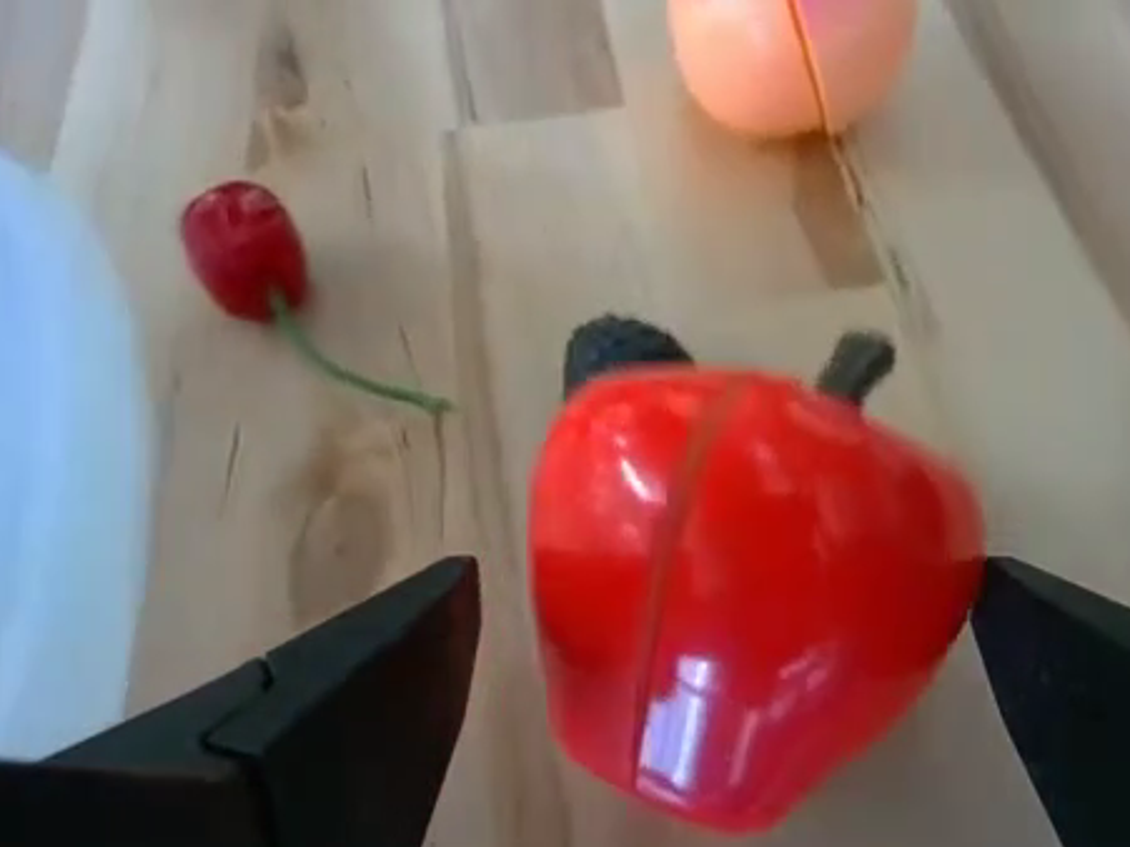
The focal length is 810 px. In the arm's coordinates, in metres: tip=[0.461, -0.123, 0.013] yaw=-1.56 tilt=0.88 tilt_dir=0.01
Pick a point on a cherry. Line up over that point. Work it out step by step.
Cherry: at (241, 244)
Spot straight below the gripper: (748, 599)
Offset right in the image ≈ -0.089 m
Offset up in the image ≈ 0.071 m
Image right, in the arm's axes = (cos(yaw), sin(yaw)) = (cos(-1.56), sin(-1.56)) = (0.011, -1.000)
Image up, in the arm's axes = (-sin(yaw), cos(yaw)) = (1.000, 0.011)
Move = offset right × image right + offset up × image up = -0.089 × (0.011, -1.000) + 0.071 × (1.000, 0.011) = (0.070, 0.090) m
Goal = tip + move = (0.461, -0.123) + (0.070, 0.090) = (0.531, -0.033) m
Length of the move = √(0.070² + 0.090²) = 0.114 m
Lined up already (within 0.02 m)? 0.114 ≥ 0.02, so no
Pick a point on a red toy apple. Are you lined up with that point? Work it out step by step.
Red toy apple: at (740, 615)
Spot straight below the gripper: (748, 599)
Offset right in the image ≈ -0.003 m
Offset up in the image ≈ -0.012 m
Image right, in the arm's axes = (cos(yaw), sin(yaw)) = (cos(-1.56), sin(-1.56)) = (0.011, -1.000)
Image up, in the arm's axes = (-sin(yaw), cos(yaw)) = (1.000, 0.011)
Move = offset right × image right + offset up × image up = -0.003 × (0.011, -1.000) + (-0.012) × (1.000, 0.011) = (-0.012, 0.003) m
Goal = tip + move = (0.461, -0.123) + (-0.012, 0.003) = (0.449, -0.120) m
Length of the move = √((-0.012)² + 0.003²) = 0.012 m
Lined up (within 0.02 m)? 0.012 < 0.02, so yes
